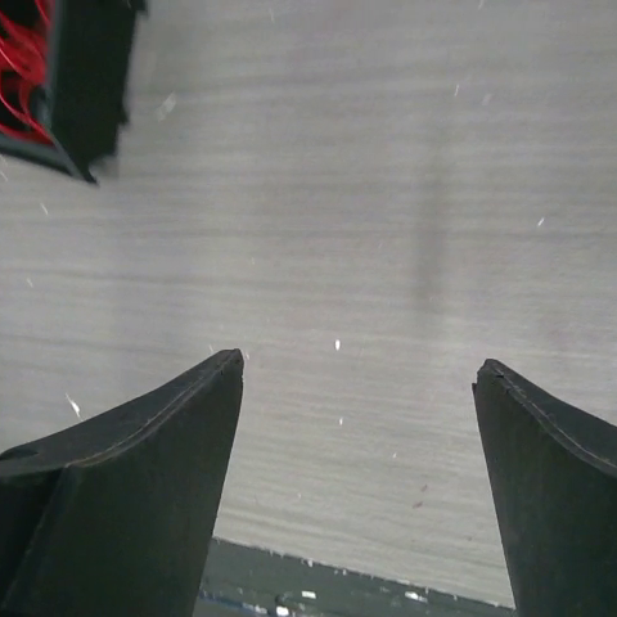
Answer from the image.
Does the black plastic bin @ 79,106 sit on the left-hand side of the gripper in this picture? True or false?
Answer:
True
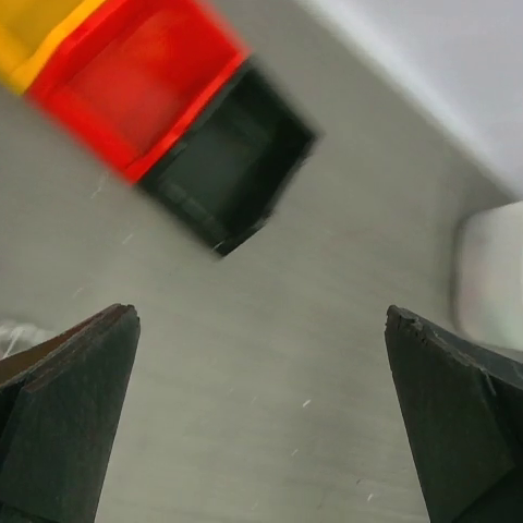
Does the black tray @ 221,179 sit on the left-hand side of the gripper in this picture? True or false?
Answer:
True
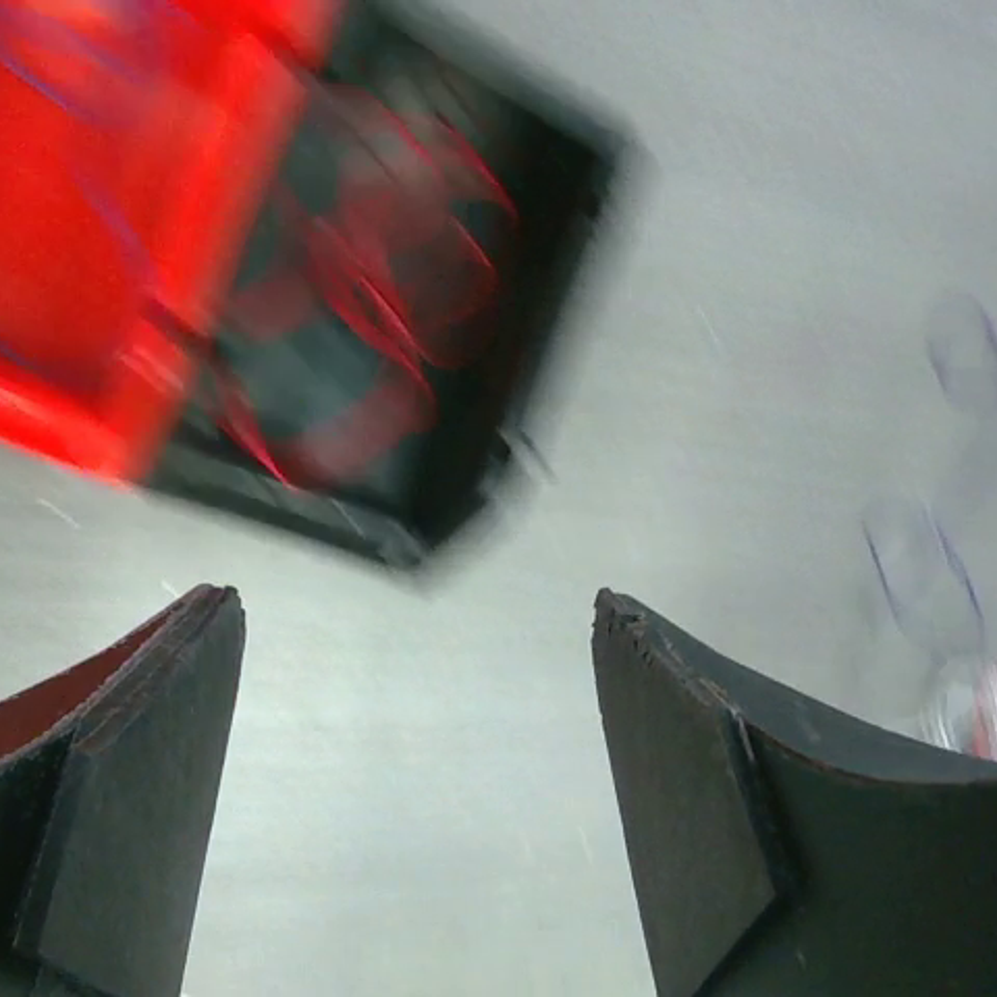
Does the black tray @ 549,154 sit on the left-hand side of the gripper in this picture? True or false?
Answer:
False
